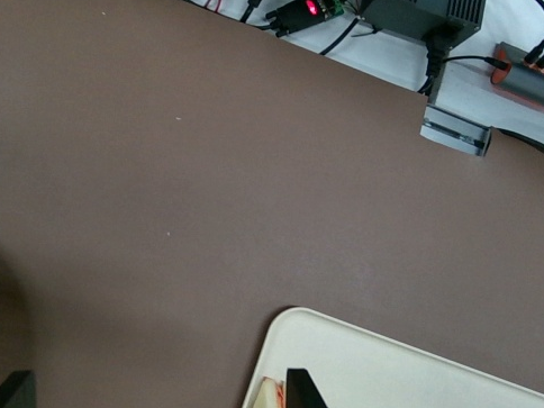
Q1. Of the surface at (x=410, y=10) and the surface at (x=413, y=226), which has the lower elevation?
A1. The surface at (x=413, y=226)

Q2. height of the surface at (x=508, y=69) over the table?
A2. Around 3.4 centimeters

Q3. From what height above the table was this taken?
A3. Around 44.1 centimeters

